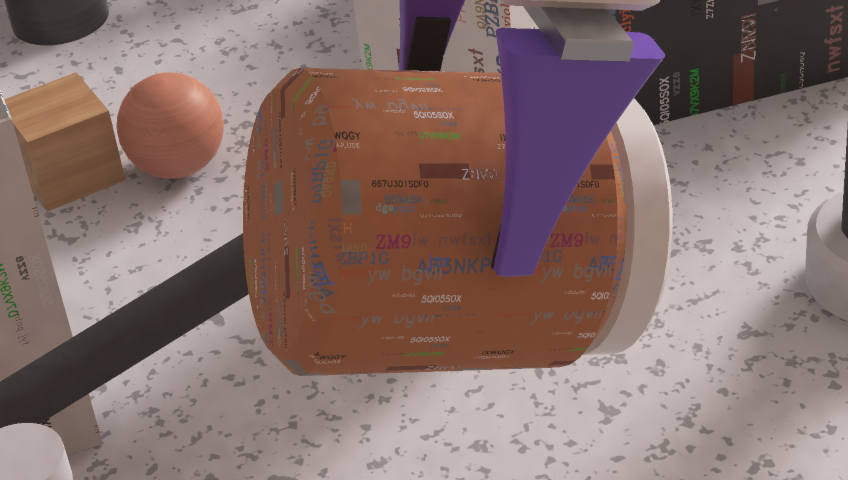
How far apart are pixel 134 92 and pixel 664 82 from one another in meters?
0.280

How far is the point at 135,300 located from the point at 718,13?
15.23 inches

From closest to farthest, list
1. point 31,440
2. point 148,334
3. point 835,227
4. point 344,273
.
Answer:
point 344,273 < point 31,440 < point 148,334 < point 835,227

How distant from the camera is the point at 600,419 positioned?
838 millimetres

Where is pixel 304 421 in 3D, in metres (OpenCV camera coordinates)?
(-0.055, 0.083, 0.855)

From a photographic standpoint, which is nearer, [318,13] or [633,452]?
[633,452]

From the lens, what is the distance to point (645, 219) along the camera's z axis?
53.1 centimetres

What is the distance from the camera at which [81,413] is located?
0.839 m

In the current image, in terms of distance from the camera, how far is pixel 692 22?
97.3cm

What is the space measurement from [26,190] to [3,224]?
18 millimetres

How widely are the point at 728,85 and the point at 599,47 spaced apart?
562 mm

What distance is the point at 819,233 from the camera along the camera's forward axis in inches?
34.26

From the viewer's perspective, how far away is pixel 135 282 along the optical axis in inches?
37.17

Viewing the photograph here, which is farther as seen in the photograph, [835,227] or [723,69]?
[723,69]

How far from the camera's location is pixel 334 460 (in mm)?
833

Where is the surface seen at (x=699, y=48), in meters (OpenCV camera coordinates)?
(0.145, -0.101, 0.985)

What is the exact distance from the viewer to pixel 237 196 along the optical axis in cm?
99.2
